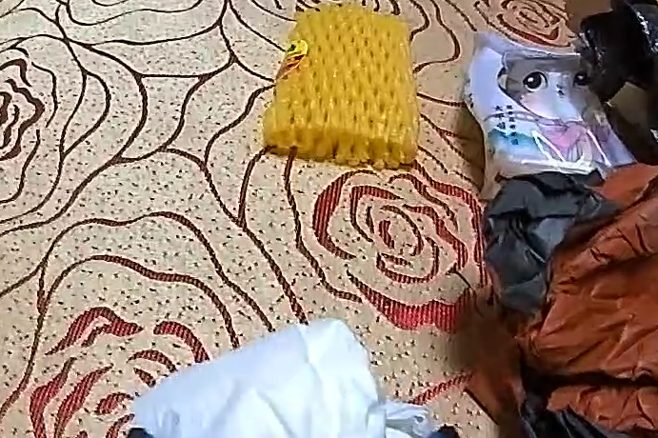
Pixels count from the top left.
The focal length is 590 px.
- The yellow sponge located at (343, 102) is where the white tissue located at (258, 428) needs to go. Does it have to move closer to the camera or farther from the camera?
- Farther.
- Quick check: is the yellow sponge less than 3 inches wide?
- Yes.
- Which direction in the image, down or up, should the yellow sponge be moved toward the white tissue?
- Down.
